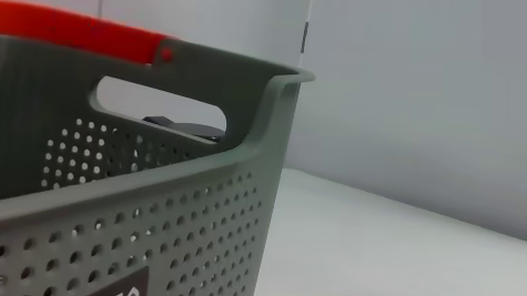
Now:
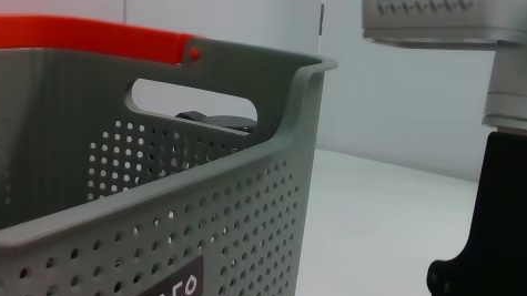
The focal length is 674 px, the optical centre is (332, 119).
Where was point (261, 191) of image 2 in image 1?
[220, 202]
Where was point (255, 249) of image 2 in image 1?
[208, 265]
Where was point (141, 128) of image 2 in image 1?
[103, 128]
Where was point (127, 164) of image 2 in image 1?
[84, 165]
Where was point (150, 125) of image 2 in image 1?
[112, 126]
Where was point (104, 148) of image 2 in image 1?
[62, 146]
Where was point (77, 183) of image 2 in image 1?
[29, 181]
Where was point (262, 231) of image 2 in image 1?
[218, 246]
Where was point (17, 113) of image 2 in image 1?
out of view
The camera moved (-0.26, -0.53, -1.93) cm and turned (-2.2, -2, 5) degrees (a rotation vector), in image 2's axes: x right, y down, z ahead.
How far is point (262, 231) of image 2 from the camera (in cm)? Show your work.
In image 1: (218, 246)
Lens distortion: small
Without the rotation = (218, 246) rotated by (2.2, 2, -5) degrees = (253, 227)
Shift in x = 253 - 262 = -9 px, too small to triangulate
Depth ~ 36.2 cm
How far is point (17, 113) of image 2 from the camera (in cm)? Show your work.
In image 1: out of view, so can't triangulate
Depth ~ 49.8 cm
